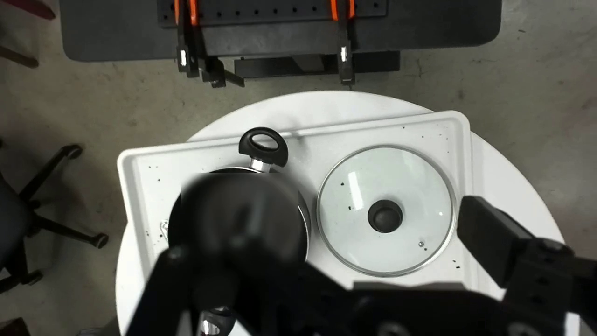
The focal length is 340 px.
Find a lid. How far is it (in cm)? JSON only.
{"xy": [386, 208], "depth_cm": 56.4}
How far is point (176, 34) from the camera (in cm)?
47.2
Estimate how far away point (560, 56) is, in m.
1.215
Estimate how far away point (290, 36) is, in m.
0.444
